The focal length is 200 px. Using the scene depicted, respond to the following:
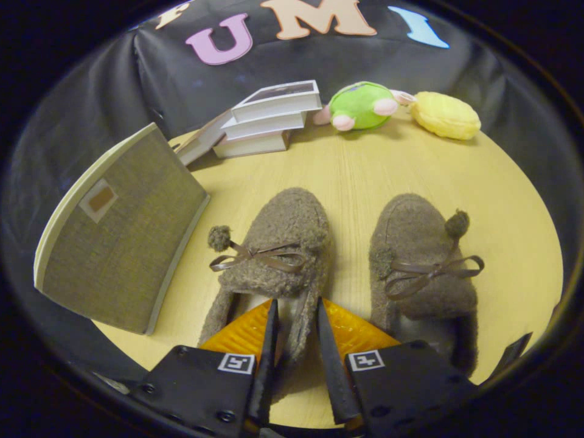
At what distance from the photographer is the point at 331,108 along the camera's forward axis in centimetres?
34.4

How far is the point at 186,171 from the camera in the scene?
270 millimetres

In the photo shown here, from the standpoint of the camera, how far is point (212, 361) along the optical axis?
57 mm

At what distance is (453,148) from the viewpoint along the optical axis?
27.2 centimetres

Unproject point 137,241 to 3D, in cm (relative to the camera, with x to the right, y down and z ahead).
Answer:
(-18.6, 2.9, 18.7)

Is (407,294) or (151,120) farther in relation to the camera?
(151,120)

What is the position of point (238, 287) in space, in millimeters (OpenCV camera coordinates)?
(-37, 53, 124)

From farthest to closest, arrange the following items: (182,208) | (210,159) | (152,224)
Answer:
(210,159) → (182,208) → (152,224)

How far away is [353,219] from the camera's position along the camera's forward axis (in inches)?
9.11

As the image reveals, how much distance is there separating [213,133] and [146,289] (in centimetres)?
36.6

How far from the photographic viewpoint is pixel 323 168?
11.99 inches

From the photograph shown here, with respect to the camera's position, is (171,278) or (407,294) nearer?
(407,294)

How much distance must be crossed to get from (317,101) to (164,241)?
14.07 inches

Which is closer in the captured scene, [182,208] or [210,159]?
[182,208]

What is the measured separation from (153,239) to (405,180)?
1.172 ft

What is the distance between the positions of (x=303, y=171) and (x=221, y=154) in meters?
0.204

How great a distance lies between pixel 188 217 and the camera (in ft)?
0.928

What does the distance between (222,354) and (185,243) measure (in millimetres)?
241

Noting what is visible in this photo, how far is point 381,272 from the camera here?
12.2 cm

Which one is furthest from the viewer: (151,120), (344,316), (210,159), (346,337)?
(151,120)

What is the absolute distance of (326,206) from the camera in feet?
0.834

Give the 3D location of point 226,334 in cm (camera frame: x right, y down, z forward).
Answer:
(-3.7, 7.2, 8.9)

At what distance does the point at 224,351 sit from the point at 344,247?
0.557ft
